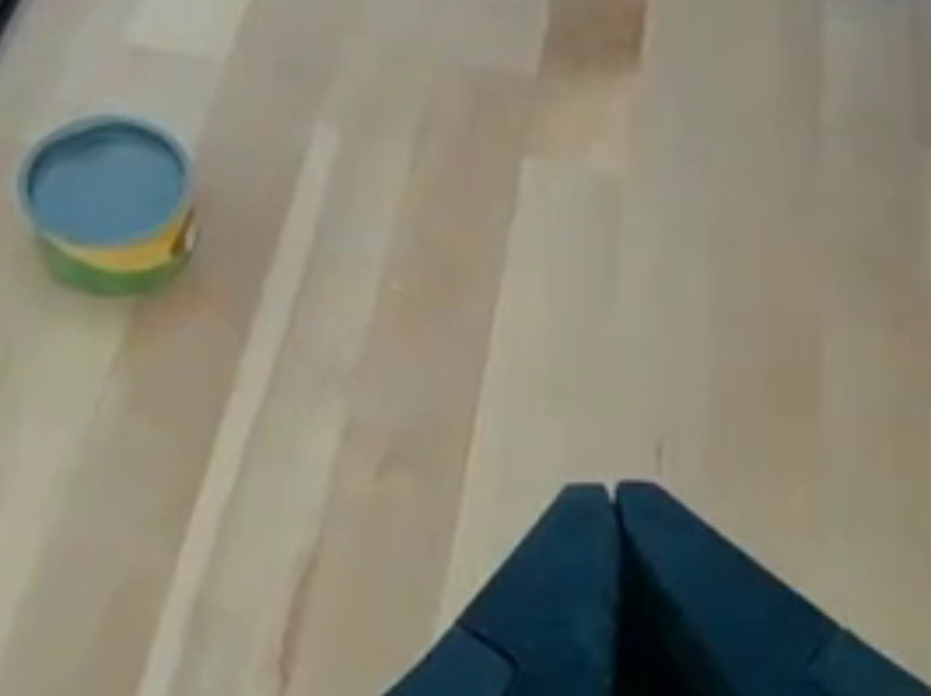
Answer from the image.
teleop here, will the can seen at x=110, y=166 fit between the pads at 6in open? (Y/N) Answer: Y.
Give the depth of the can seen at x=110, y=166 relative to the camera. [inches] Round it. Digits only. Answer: 18
